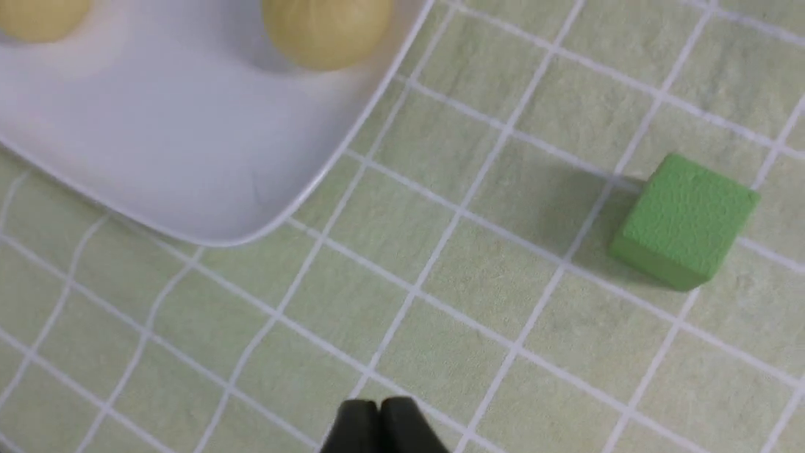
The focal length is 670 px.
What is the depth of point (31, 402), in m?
0.317
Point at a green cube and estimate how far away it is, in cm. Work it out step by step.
Location: (684, 220)
Opposite edges: (651, 276), (714, 172)
Span in the image = √((714 − 651)² + (276 − 172)²) = 122 px
Physical span ≈ 4.4 cm
Distance from the camera = focal length × physical span / span in the image = 670 × 4.4 / 122 = 24.2 cm
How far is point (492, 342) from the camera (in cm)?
27.7
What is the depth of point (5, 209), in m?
0.337
